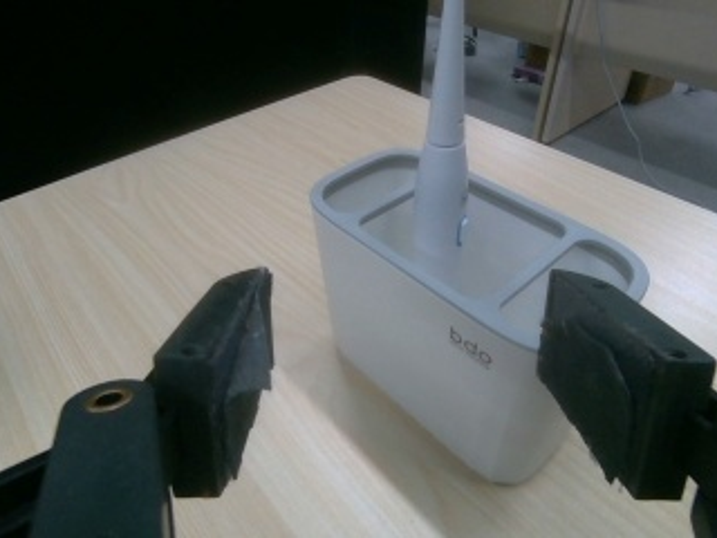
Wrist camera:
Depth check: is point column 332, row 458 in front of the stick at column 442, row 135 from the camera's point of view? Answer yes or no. No.
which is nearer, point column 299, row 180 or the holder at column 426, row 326 The holder at column 426, row 326.
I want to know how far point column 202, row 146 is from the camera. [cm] Approximately 51.5 cm.
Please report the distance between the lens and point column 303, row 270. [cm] Approximately 36.6 cm.
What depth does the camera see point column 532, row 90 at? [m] Approximately 2.096 m.
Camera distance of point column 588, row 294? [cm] Approximately 8.6 cm.
